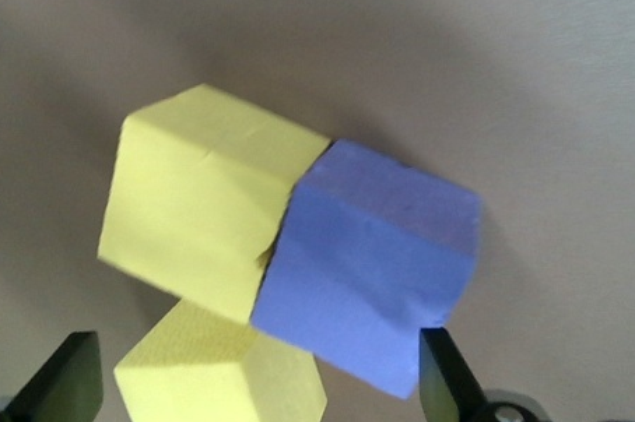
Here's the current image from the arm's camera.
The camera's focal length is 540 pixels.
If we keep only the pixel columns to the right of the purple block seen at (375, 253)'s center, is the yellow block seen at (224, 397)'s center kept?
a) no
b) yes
a
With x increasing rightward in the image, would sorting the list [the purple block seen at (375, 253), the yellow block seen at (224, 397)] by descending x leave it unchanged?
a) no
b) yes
b
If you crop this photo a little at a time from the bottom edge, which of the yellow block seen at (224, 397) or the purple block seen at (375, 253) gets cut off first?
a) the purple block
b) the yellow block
b
